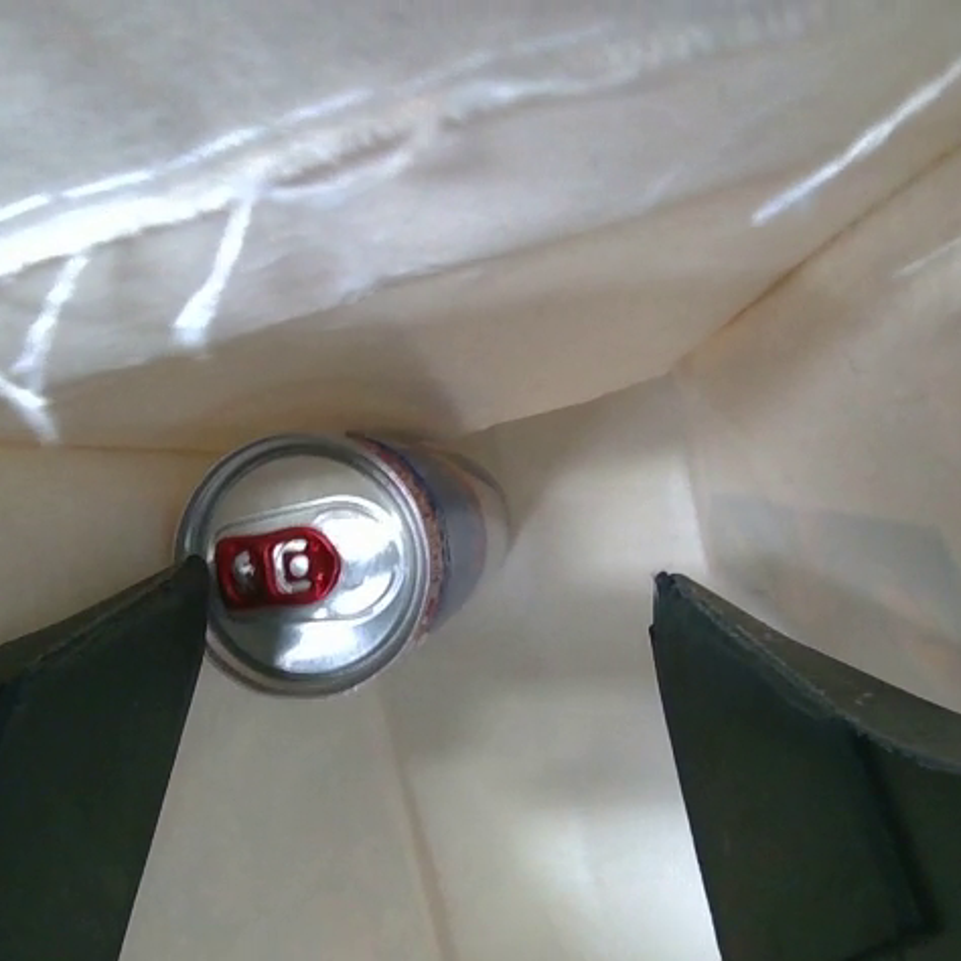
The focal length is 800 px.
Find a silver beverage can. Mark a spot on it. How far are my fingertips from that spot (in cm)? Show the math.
Where the fingertips would meet: at (428, 586), depth ≈ 14.9 cm
Silver beverage can: at (347, 542), depth ≈ 13.6 cm
Ahead = object depth - fingertip depth = 13.6 - 14.9 = -1.3 cm
Right of the fingertips ≈ -1.3 cm
Down from the fingertips ≈ -0.9 cm
Total distance = sqrt(ahead^2 + right^2 + down^2) = sqrt((-1.3)^2 + (-1.3)^2 + (-0.9)^2) = 2.0 cm
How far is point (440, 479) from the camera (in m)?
0.16
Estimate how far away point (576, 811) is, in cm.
27.2
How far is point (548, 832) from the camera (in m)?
0.27
